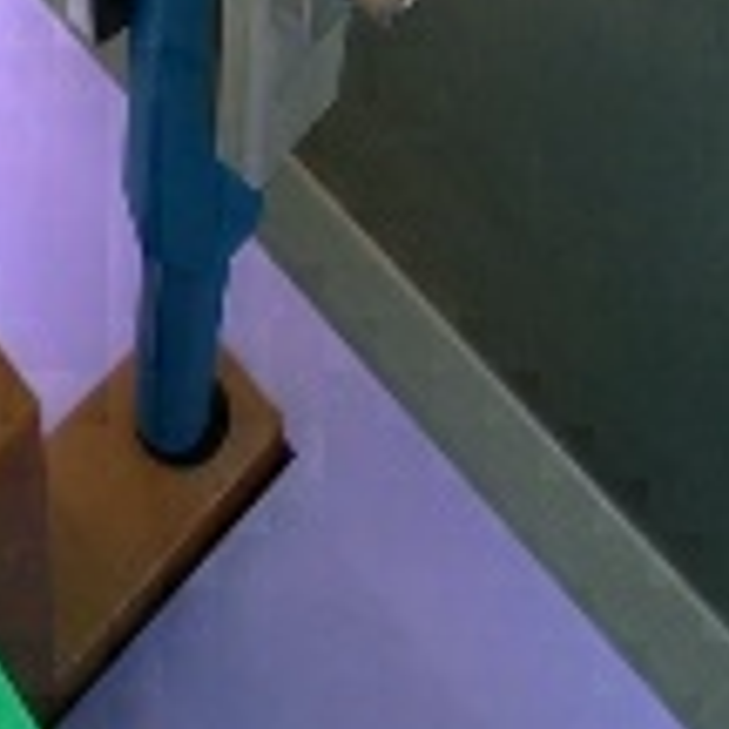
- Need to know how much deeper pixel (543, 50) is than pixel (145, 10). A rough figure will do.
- about 127 mm
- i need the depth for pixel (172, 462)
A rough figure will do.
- about 203 mm
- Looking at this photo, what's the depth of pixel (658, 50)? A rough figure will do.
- about 256 mm
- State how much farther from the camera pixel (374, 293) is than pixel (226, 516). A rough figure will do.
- about 98 mm
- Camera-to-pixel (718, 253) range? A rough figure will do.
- about 262 mm
